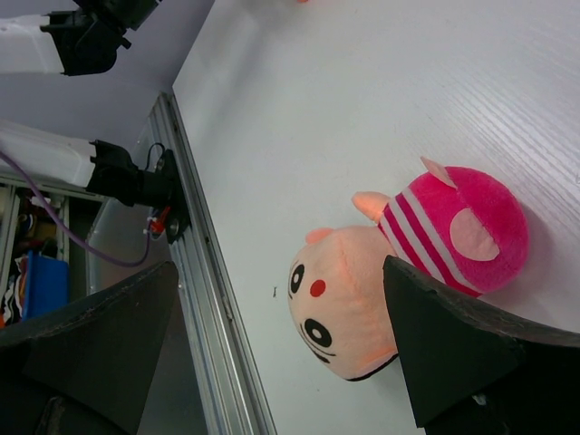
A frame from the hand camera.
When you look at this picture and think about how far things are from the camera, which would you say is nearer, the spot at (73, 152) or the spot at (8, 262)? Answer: spot at (73, 152)
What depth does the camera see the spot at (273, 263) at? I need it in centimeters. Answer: 42.3
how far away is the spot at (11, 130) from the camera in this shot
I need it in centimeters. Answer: 48.3
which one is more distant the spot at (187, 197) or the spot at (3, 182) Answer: spot at (3, 182)
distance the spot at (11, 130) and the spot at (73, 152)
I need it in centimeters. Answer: 7.7
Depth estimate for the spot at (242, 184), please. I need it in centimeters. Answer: 50.1
